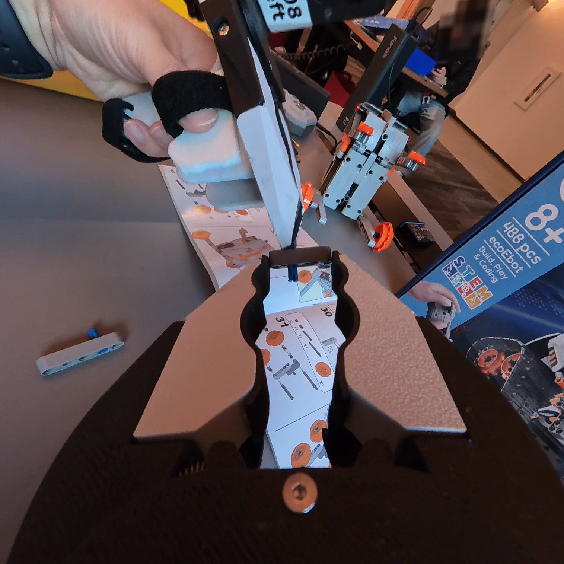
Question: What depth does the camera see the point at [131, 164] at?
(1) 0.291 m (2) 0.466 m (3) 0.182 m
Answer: 1

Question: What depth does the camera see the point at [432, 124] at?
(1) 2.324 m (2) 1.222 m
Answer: 1

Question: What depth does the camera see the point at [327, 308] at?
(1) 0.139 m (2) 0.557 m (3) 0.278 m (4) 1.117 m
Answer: 3

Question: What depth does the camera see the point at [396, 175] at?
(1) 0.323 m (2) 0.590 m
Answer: 2

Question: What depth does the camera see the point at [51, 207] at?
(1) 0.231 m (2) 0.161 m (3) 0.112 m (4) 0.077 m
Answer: 1

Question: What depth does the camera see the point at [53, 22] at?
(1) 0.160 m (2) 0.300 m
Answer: 1

